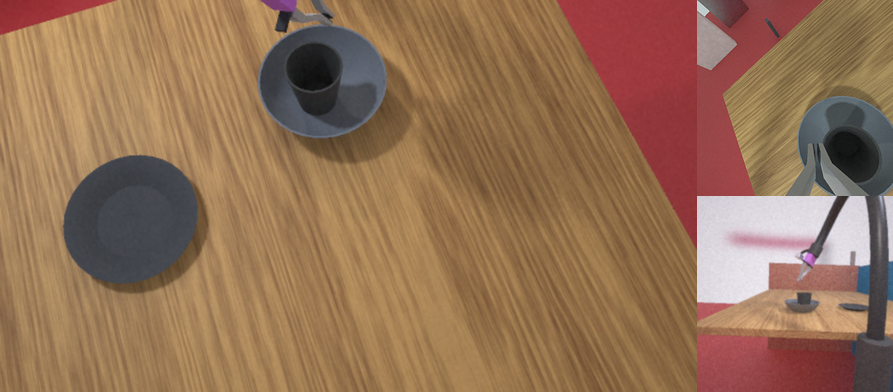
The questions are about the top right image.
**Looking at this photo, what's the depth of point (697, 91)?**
About 223.8 cm

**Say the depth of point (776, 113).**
About 31.7 cm

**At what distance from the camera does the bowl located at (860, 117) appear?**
About 20.6 cm

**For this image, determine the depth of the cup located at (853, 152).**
About 20.0 cm

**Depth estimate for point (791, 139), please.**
About 27.6 cm

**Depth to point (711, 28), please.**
About 175.1 cm

